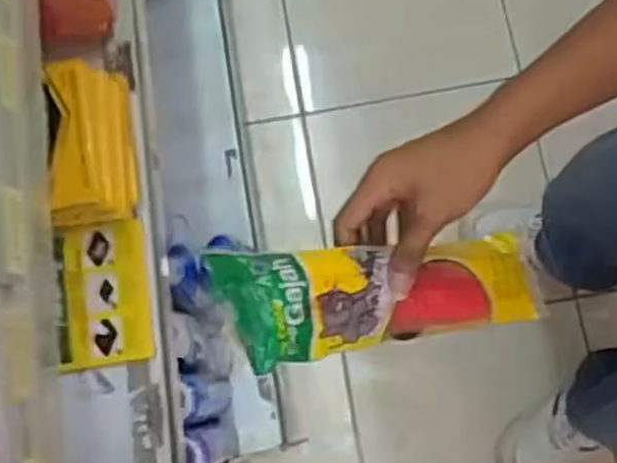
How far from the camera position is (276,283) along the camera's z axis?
486 mm

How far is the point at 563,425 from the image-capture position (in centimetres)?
119.0

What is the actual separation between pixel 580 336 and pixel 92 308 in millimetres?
793

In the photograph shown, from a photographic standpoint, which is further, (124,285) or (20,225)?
(124,285)

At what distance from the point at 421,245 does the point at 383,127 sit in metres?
0.904

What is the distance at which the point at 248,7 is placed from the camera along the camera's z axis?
1336 millimetres

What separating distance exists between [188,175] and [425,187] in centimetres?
81.0

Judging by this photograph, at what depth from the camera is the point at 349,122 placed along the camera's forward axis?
139.0 centimetres

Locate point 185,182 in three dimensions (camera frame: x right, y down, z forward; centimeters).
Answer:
(-19.5, -7.9, 125.5)

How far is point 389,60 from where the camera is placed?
1.331 m

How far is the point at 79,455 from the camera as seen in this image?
2.717 ft

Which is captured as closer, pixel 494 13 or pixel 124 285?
pixel 124 285

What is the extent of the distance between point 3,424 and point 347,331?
8.06 inches

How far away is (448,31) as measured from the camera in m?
1.291

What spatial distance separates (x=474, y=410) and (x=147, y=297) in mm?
681

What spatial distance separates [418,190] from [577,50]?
130mm

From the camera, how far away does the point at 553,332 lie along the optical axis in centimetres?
126.5

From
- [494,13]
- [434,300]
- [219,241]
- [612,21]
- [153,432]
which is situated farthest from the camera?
[494,13]

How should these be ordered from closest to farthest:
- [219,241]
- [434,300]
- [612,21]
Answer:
[612,21] → [434,300] → [219,241]

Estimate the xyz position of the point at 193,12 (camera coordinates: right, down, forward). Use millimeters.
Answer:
(-192, -367, 1293)

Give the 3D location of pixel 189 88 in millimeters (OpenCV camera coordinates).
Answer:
(-197, -239, 1295)

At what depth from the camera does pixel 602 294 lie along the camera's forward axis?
49.77 inches

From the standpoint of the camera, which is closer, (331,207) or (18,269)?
(18,269)
